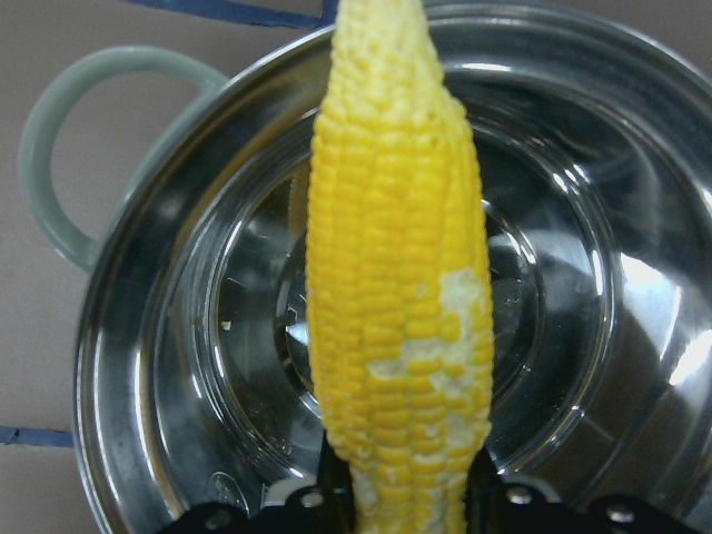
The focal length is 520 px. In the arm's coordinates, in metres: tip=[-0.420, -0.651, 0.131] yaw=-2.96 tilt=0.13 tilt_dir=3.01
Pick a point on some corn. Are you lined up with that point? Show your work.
Corn: at (401, 289)
Going straight down, the gripper lands at: (353, 334)
Offset right in the picture ≈ -0.007 m, after correcting for the viewing angle (in raw pixels, the point is right of the landing spot)
Offset up in the picture ≈ 0.060 m
Picture right, in the arm's axes = (cos(yaw), sin(yaw)) = (cos(-2.96), sin(-2.96)) = (-0.984, -0.181)
Picture up, in the arm's axes = (-sin(yaw), cos(yaw)) = (0.181, -0.984)
Move = offset right × picture right + offset up × picture up = -0.007 × (-0.984, -0.181) + 0.060 × (0.181, -0.984) = (0.018, -0.058) m
Goal = tip + move = (-0.420, -0.651) + (0.018, -0.058) = (-0.402, -0.709) m
Length of the move = √(0.018² + (-0.058)²) = 0.061 m
Lined up (within 0.02 m)? 0.061 ≥ 0.02, so no
